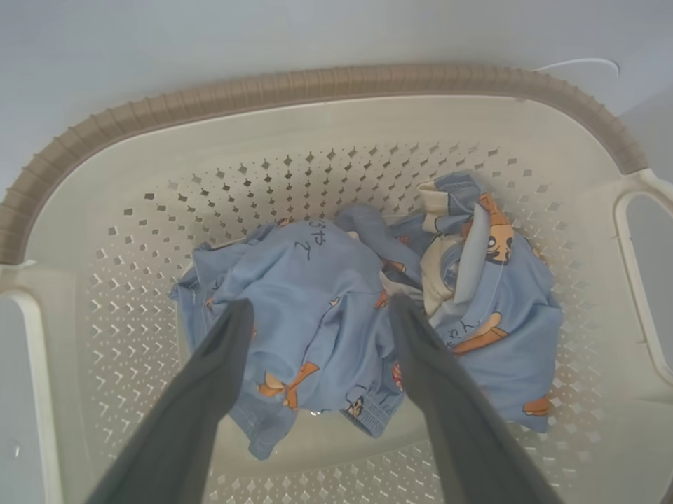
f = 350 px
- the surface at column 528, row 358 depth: 19.8 centimeters
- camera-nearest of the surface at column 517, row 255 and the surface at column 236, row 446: the surface at column 517, row 255
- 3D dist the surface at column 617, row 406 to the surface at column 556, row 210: 11.6 centimeters
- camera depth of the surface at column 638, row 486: 17.3 centimeters
